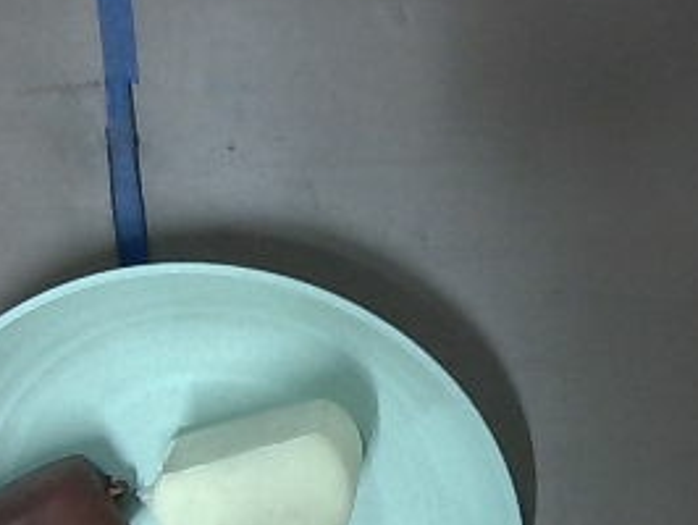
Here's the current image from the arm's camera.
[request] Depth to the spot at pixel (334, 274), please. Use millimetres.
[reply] About 380 mm.
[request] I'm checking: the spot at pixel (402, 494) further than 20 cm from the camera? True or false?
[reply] True
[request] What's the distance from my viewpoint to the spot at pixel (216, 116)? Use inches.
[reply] Maybe 14.5 in.
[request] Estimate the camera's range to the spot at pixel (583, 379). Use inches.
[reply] Its depth is about 15.1 in.
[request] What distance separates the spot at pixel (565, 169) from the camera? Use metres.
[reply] It's about 0.364 m away.
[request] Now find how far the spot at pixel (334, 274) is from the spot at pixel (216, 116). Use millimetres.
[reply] approx 60 mm
